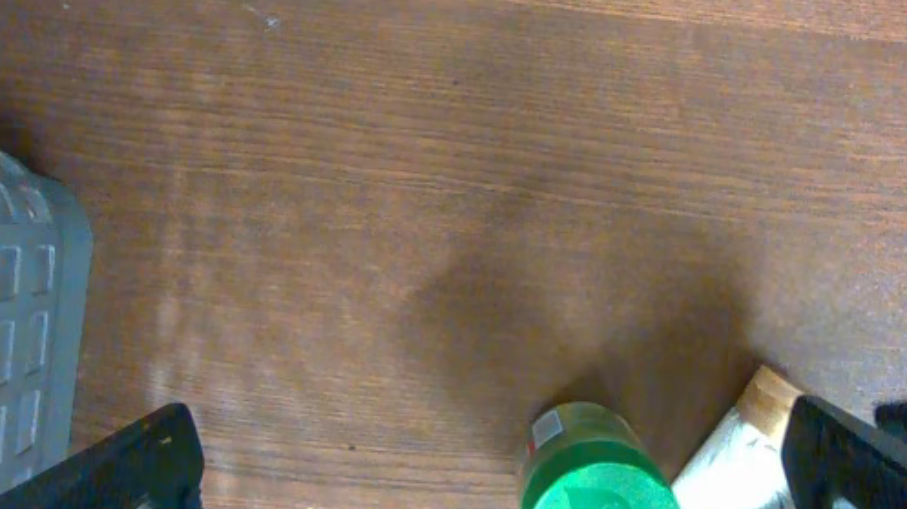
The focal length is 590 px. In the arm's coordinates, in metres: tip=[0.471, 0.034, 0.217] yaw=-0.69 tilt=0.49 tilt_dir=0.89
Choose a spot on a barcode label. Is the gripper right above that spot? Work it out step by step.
Barcode label: at (544, 429)
Spot straight below the gripper: (495, 300)
Gap right in the picture ≈ 0.025 m
Gap up in the picture ≈ -0.060 m
Picture right, in the arm's axes = (cos(yaw), sin(yaw)) = (cos(-0.69), sin(-0.69)) = (0.771, -0.637)
Picture up, in the arm's axes = (-sin(yaw), cos(yaw)) = (0.637, 0.771)
Move = gap right · picture right + gap up · picture up = 0.025 · (0.771, -0.637) + (-0.060) · (0.637, 0.771) = (-0.019, -0.062) m
Target = tip + move = (0.471, 0.034) + (-0.019, -0.062) = (0.452, -0.028) m
Length of the move = √((-0.019)² + (-0.062)²) = 0.065 m
Lined up (within 0.02 m)? 0.065 ≥ 0.02, so no
